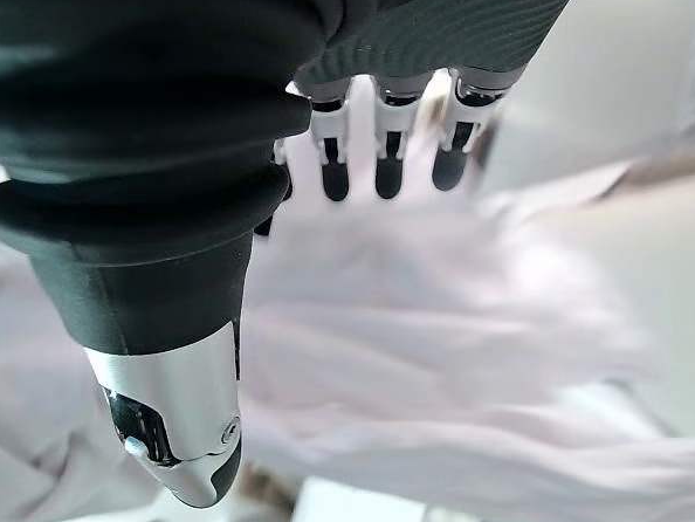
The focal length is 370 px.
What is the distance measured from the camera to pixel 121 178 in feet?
0.153

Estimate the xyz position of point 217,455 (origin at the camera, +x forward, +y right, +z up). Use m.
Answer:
(0.080, -0.029, -0.044)

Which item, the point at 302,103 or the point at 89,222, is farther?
the point at 302,103

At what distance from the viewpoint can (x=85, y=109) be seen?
0.041 metres

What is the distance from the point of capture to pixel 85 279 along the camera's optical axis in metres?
0.051

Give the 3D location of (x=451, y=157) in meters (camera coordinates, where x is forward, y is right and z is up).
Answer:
(0.171, 0.047, 0.046)

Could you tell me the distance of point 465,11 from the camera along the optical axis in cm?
7.7

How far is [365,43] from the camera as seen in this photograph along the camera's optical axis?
0.089m

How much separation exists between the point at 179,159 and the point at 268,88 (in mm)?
18

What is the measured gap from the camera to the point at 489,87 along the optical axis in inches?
4.81

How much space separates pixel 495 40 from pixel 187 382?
97mm

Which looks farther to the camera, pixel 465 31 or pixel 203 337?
pixel 465 31

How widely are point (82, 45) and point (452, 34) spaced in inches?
2.88

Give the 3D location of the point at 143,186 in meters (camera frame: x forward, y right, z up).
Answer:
(0.048, -0.027, 0.010)

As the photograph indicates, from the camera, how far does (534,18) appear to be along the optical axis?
0.268ft

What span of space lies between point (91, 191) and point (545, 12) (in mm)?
91

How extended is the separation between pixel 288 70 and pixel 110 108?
2.8cm

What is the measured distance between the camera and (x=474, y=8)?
0.076m

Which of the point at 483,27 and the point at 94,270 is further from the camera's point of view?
the point at 483,27

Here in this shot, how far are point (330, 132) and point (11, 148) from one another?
0.432 ft

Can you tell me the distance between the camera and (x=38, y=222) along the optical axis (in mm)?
46
